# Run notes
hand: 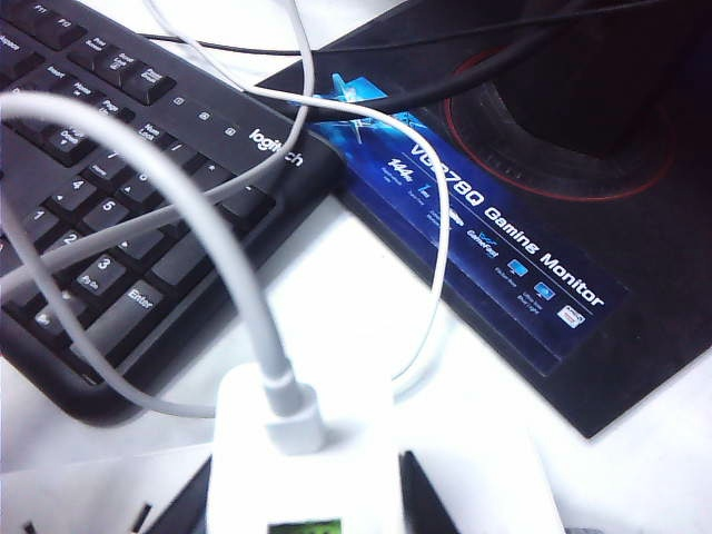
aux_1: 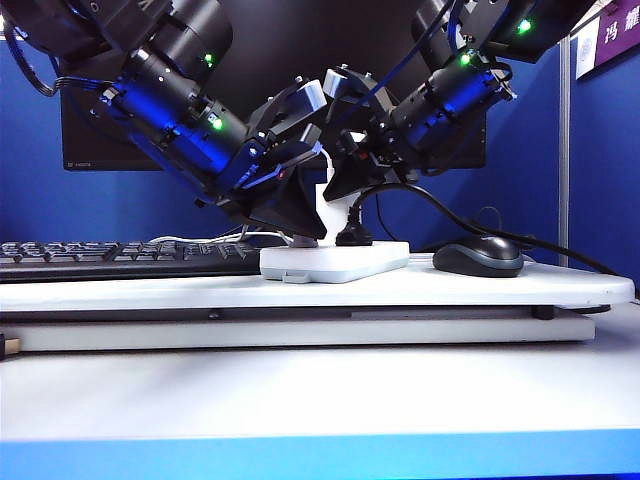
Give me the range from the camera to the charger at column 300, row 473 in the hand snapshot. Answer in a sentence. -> That's 87 mm.
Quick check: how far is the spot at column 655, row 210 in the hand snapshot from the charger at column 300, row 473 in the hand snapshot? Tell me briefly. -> Around 210 mm, point to point.
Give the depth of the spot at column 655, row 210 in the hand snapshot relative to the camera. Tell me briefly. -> Around 229 mm.
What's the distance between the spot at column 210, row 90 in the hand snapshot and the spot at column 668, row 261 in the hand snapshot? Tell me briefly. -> ~214 mm
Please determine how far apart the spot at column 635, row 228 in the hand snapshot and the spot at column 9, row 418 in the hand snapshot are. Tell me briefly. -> Best guess: 258 mm.
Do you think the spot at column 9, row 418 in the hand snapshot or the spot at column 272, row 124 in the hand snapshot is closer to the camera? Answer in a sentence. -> The spot at column 9, row 418 in the hand snapshot is in front.
